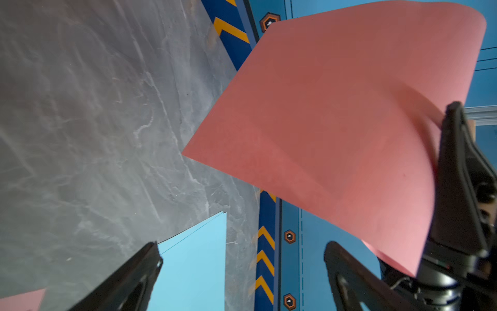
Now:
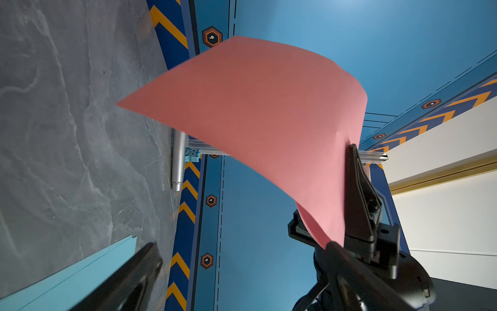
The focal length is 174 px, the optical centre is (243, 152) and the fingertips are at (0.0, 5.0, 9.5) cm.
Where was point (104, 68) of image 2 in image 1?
[187, 91]
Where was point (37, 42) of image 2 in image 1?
[149, 92]
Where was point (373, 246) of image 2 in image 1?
[474, 257]
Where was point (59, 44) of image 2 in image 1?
[160, 88]
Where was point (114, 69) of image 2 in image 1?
[194, 89]
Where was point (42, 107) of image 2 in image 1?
[158, 132]
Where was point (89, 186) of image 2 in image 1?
[190, 178]
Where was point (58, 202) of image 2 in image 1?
[175, 190]
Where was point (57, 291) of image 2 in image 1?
[182, 244]
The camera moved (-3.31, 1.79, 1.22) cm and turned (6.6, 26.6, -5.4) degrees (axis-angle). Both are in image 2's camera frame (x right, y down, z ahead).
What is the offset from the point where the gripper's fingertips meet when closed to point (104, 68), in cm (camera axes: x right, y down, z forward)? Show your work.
Match in image 1: (187, 91)
Lens distortion: small
Corrected for the turn = (187, 91) rotated by (-6.6, -26.6, 5.4) degrees = (86, 87)
Parallax in y = 87 - 68 = 19 px
Pixels from centre = 87 - 152 = -65 px
Depth = (focal length × move down - pixels from centre × move ahead) / parallax = (174 × 1.79 - (-65) × 1.22) / 19 = (311.46 - (-79.3)) / 19 = 390.76 / 19 = 20.6 cm
Right of the camera ≈ -16.4 cm
Down from the camera ≈ -9.3 cm
From the fingertips = (right, down, depth) - fingertips = (-16.4, -9.3, 20.6) - (0.0, 5.0, 9.5) = (-16.4, -14.3, 11.1) cm
Between the fingers? no
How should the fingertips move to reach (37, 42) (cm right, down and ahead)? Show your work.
Match in image 1: (149, 92)
Lens distortion: small
Corrected for the turn = (149, 92) rotated by (-6.6, -26.6, 5.4) degrees = (15, 73)
Parallax in y = 73 - 42 = 31 px
Pixels from centre = 73 - 152 = -79 px
Depth = (focal length × move down - pixels from centre × move ahead) / parallax = (174 × 1.79 - (-79) × 1.22) / 31 = (311.46 - (-96.38)) / 31 = 407.84 / 31 = 13.2 cm
Right of the camera ≈ -15.6 cm
Down from the camera ≈ -7.9 cm
From the fingertips = (right, down, depth) - fingertips = (-15.6, -7.9, 13.2) - (0.0, 5.0, 9.5) = (-15.6, -12.9, 3.7) cm
Between the fingers? no
